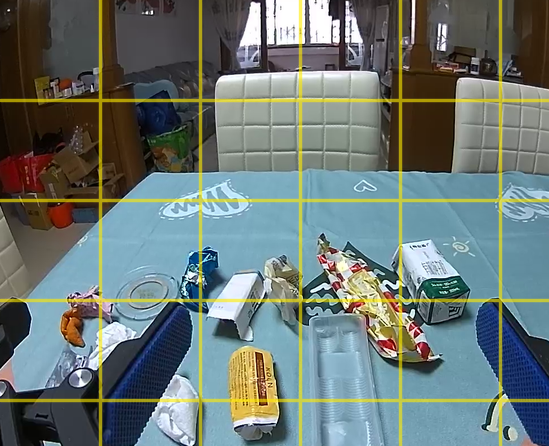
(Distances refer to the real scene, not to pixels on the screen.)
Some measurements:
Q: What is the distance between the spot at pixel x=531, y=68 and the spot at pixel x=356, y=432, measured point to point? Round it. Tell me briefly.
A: ~2.3 metres
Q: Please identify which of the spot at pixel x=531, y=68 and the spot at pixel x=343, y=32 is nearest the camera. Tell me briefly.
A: Going with the spot at pixel x=531, y=68.
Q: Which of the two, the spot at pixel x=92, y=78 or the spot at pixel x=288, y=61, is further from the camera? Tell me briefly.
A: The spot at pixel x=288, y=61, I'd say.
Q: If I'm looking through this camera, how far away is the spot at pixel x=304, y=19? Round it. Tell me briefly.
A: I'd estimate 4.7 metres.
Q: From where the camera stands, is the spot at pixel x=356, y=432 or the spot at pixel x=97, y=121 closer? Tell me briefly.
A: The closer one is the spot at pixel x=356, y=432.
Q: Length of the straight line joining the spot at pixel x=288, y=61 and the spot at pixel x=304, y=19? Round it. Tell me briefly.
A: My estimate is 0.7 metres.
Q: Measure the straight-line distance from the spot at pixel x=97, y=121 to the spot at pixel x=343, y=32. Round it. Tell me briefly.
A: Approximately 4.0 metres.
